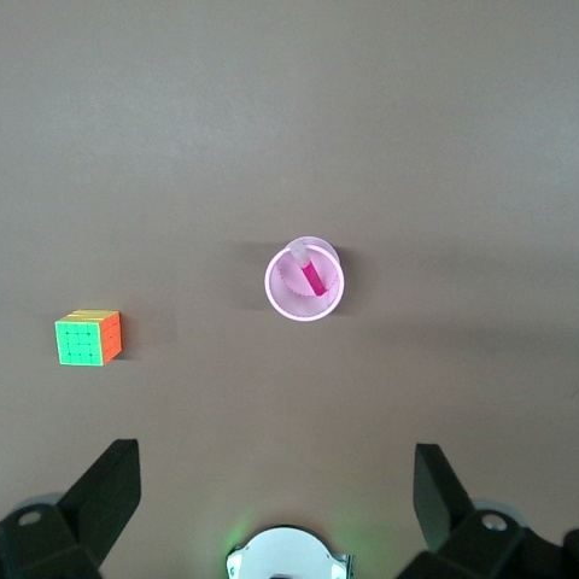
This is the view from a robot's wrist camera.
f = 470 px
<question>What's the forward offset of the pink marker near 298,247 from the fingertips along the tool axis (millimeters)?</question>
<answer>351 millimetres</answer>
<question>How far is the pink marker near 298,247 displaced vertically from the end effector's aim, in the end effector frame (millimeters)?</question>
<answer>82 millimetres up</answer>
